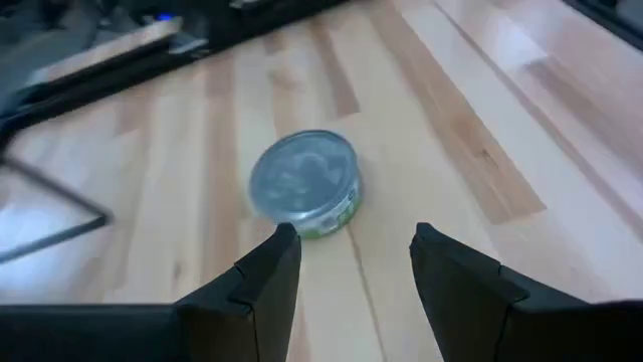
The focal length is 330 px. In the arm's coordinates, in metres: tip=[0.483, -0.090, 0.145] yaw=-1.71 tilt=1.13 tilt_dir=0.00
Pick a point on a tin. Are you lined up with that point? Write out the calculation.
Tin: at (305, 185)
Spot straight below the gripper: (398, 350)
Error right in the image ≈ -0.046 m
Error up in the image ≈ 0.102 m
Image right, in the arm's axes = (cos(yaw), sin(yaw)) = (cos(-1.71), sin(-1.71)) = (-0.139, -0.990)
Image up, in the arm's axes = (-sin(yaw), cos(yaw)) = (0.990, -0.139)
Move = error right · image right + error up · image up = -0.046 · (-0.139, -0.990) + 0.102 · (0.990, -0.139) = (0.107, 0.031) m
Target = tip + move = (0.483, -0.090) + (0.107, 0.031) = (0.590, -0.059) m
Length of the move = √(0.107² + 0.031²) = 0.111 m
Lined up (within 0.02 m)? 0.111 ≥ 0.02, so no
